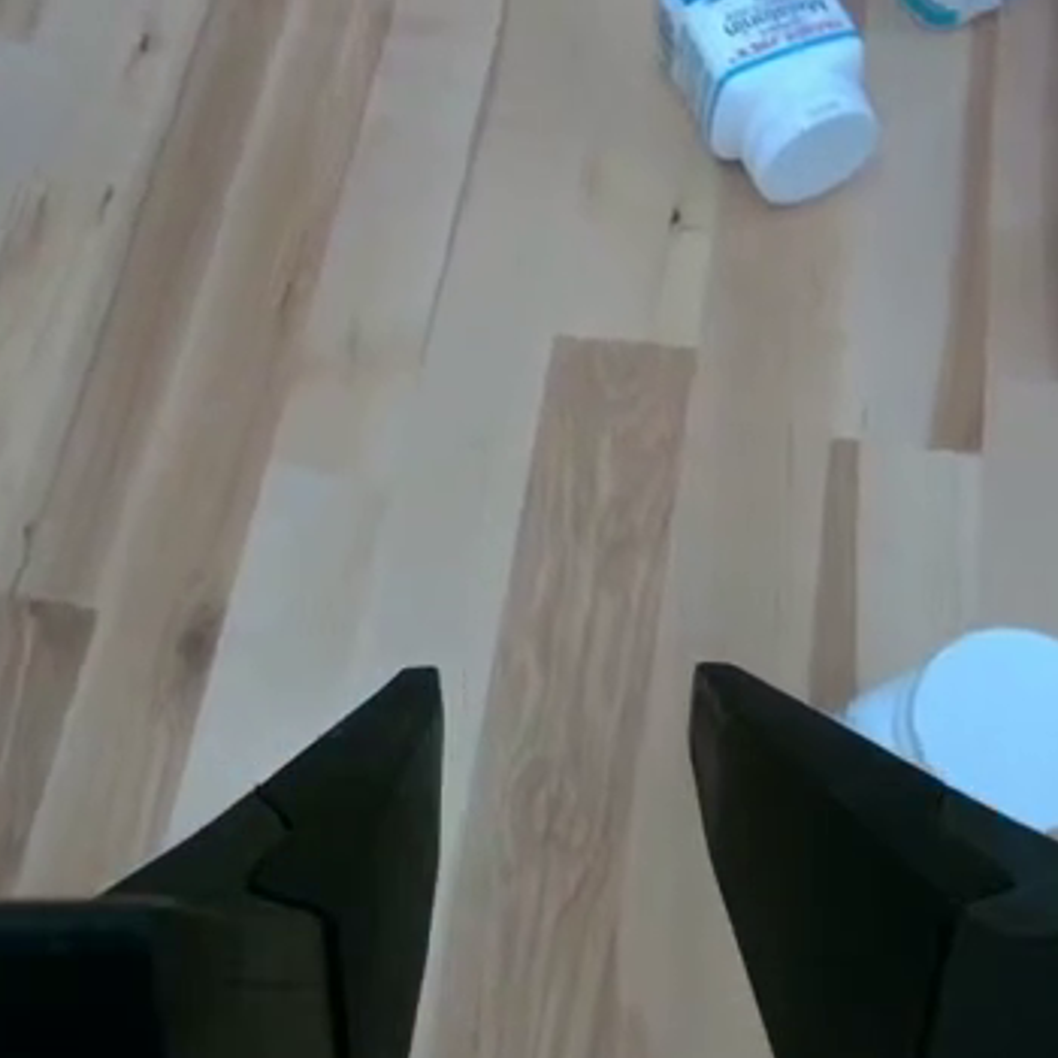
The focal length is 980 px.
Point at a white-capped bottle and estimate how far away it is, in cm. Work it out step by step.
Pixel: (757, 43)
Edges: (684, 95), (866, 95)
Size in pixels = 866 - 684 = 182 px
Actual size ≈ 5.8 cm
Depth = focal length × actual size / size in pixels = 980 × 5.8 / 182 = 31.2 cm
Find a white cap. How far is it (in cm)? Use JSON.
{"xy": [811, 137], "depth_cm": 29.9}
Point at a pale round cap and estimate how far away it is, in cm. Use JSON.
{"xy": [1014, 708], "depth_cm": 19.0}
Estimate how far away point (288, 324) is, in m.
0.344
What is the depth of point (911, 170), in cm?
32.6
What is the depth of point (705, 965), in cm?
26.0
